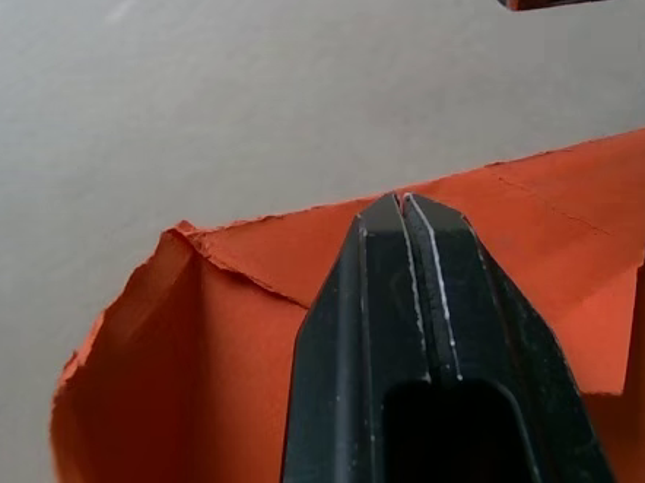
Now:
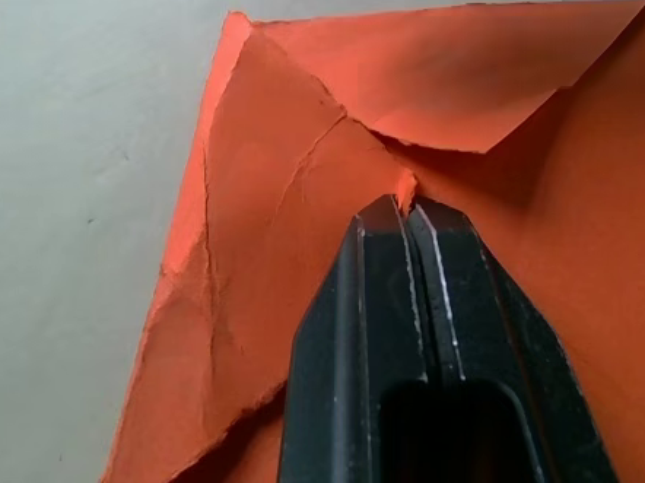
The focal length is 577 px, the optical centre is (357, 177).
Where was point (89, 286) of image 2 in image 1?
out of view
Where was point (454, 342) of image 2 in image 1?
on the gripper
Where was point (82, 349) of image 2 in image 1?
out of view
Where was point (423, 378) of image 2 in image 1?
on the gripper
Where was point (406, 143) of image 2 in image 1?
hidden
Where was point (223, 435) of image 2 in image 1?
out of view
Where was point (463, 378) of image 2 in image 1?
on the gripper
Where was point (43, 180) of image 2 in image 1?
out of view
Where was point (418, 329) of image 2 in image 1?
on the gripper
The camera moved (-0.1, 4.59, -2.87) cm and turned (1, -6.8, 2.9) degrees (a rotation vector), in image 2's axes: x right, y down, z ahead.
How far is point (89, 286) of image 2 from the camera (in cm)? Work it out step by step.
Match in image 1: out of view, so can't triangulate
Depth: about 10.5 cm
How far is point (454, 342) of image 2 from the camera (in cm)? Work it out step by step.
Match in image 1: it moves with the camera, so can't triangulate
Depth: about 6.0 cm
